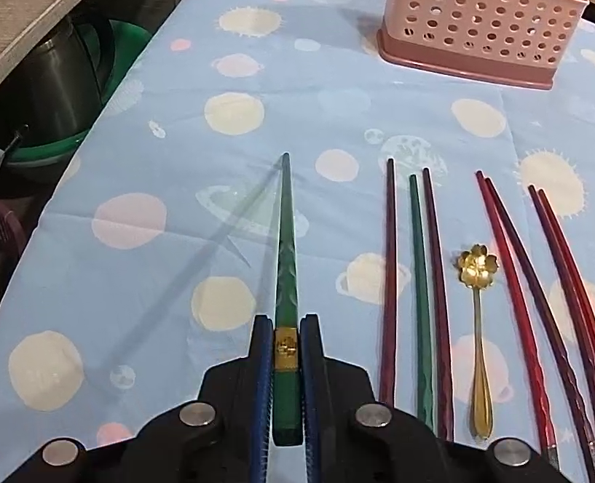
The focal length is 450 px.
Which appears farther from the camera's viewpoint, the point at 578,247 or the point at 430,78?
the point at 430,78

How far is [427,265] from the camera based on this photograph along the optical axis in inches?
10.58

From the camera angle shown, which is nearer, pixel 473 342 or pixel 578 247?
pixel 473 342

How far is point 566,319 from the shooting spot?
25.2 centimetres

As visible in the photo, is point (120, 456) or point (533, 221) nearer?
point (120, 456)

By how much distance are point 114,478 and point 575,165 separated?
1.272 feet

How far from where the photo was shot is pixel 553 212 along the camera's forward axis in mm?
294

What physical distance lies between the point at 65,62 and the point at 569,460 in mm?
665

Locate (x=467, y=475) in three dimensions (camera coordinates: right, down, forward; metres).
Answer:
(0.031, 0.043, 0.069)

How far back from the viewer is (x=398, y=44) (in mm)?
370

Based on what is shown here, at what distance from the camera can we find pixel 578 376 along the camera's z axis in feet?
0.758

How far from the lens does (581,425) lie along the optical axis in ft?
0.693

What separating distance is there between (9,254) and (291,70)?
404 mm

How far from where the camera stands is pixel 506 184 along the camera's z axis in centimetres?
30.8

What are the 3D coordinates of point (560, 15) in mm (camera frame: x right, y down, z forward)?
(240, -198, 314)

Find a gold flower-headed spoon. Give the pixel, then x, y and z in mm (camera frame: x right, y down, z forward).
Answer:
(478, 329), at (107, 53, 247)

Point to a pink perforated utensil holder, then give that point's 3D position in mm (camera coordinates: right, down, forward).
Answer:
(482,9), at (160, -195, 321)

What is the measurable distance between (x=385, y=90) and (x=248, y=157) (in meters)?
0.137

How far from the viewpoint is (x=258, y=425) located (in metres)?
0.083

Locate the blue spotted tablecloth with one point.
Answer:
[169,147]

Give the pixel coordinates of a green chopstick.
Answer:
[287, 249]
